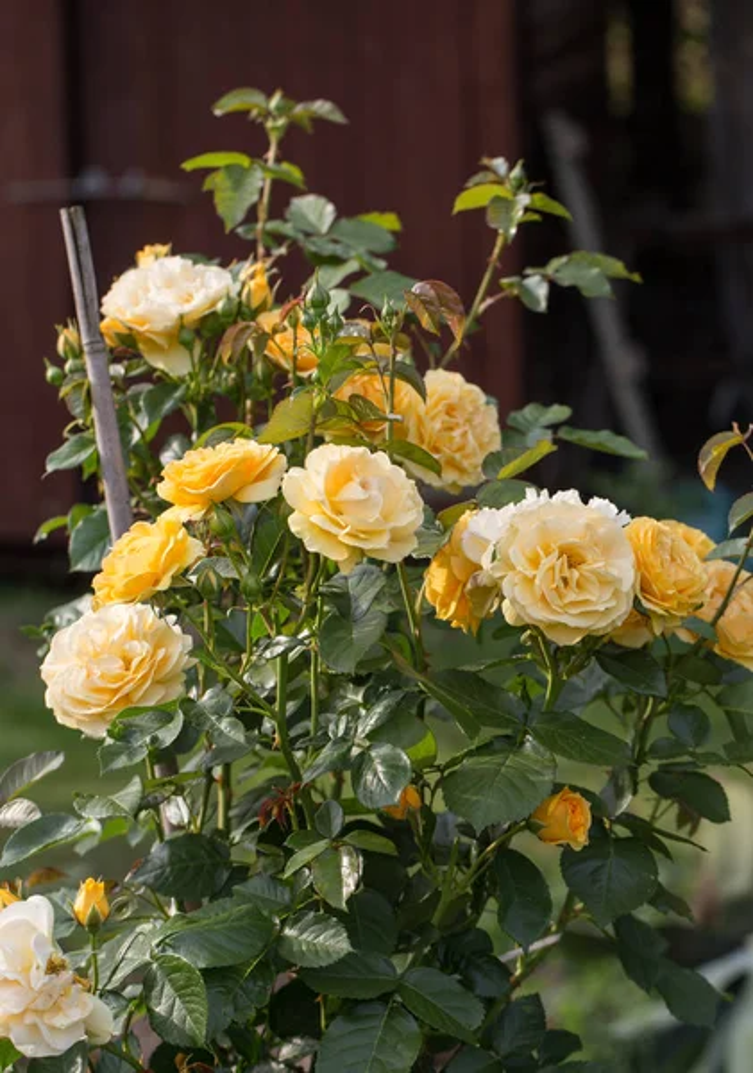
Quick check: the green leaf at (219, 934) wider than 7.8 cm?
no
How big is the green leaf at (219, 934) along its longest side? Roughly is fine.
~6 cm
The yellow rose at (113, 666), length end to end? Roughly is fine.
~9 cm
Could you work out the distance between the yellow rose at (113, 666) and the wooden stake at (97, 371)? Roughly is fine.
~31 cm
